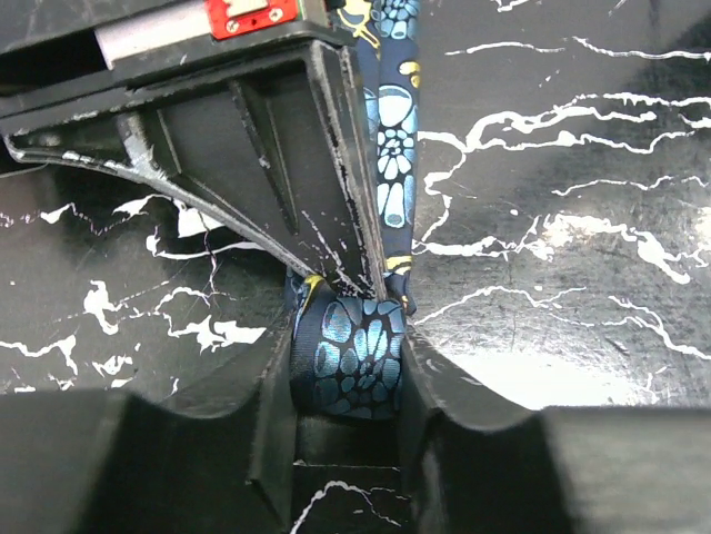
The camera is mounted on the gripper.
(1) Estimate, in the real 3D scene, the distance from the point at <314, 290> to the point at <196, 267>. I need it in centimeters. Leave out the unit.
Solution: 5.8
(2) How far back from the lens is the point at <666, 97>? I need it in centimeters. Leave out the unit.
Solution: 18.6
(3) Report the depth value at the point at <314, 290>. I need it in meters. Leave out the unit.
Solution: 0.136
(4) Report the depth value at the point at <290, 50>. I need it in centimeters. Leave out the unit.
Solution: 9.9
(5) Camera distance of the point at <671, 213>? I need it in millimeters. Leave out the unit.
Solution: 166
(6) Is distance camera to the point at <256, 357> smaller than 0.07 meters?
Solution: No.
